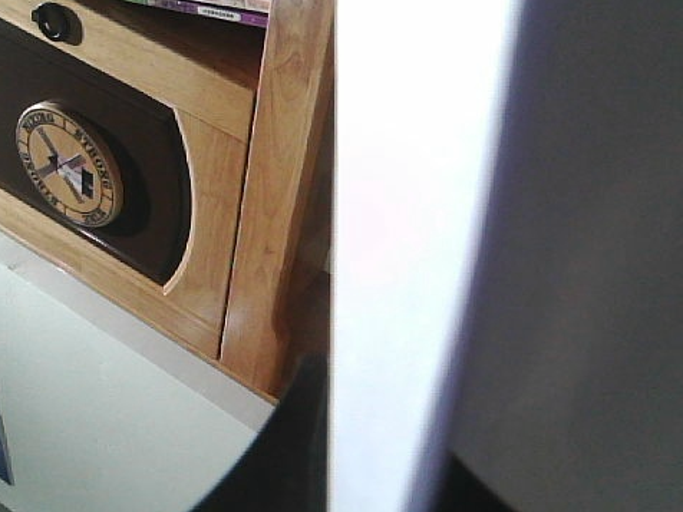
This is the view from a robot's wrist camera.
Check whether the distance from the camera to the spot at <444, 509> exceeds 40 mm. yes
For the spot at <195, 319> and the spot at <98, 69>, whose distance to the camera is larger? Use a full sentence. From the camera's viewpoint, the farther of the spot at <195, 319> and the spot at <98, 69> is the spot at <195, 319>.
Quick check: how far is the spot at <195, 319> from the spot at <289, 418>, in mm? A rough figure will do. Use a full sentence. The segment joining the spot at <195, 319> and the spot at <289, 418> has a length of 794 mm.
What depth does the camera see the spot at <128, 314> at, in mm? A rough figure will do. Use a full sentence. Seen from the camera, the spot at <128, 314> lies at a depth of 956 mm.
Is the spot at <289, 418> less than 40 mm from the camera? no
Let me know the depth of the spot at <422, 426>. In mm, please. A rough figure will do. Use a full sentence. The spot at <422, 426> sits 94 mm from the camera.
